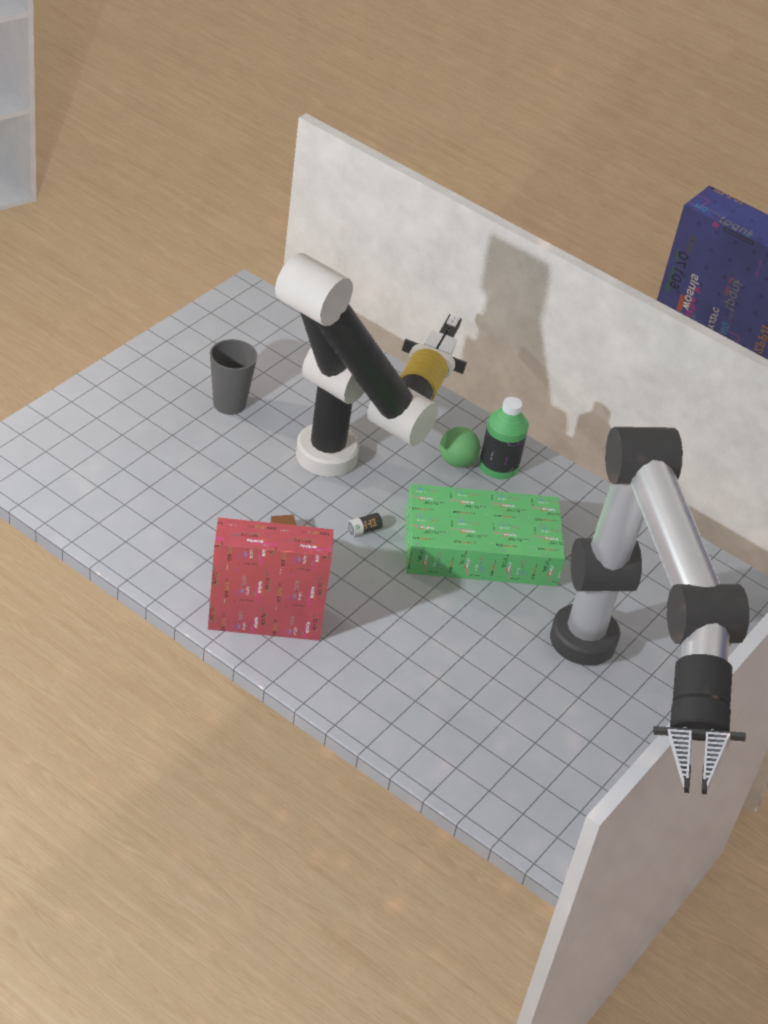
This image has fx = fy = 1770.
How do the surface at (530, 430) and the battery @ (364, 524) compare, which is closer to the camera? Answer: battery @ (364, 524)
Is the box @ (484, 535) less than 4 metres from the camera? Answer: yes
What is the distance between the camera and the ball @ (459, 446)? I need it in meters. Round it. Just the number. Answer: 2.9
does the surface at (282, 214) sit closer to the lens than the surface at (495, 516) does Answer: no
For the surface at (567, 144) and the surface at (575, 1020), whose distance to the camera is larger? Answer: surface at (567, 144)
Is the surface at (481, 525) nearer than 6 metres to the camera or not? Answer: yes
